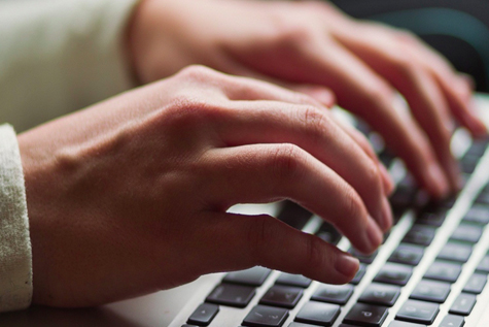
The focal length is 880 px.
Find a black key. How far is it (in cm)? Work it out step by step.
Pixel: (232, 295)
Edge pixels: (207, 296), (254, 293)
Size in the image = sqrt((254 - 207)^2 + (296 - 293)^2) = 47 px
Real size: about 1.6 cm
Distance = focal length * real size / size in the image = 880 * 1.6 / 47 = 30.0 cm
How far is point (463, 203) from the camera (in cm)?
36.6
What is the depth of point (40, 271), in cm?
29.0
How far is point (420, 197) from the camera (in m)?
0.375
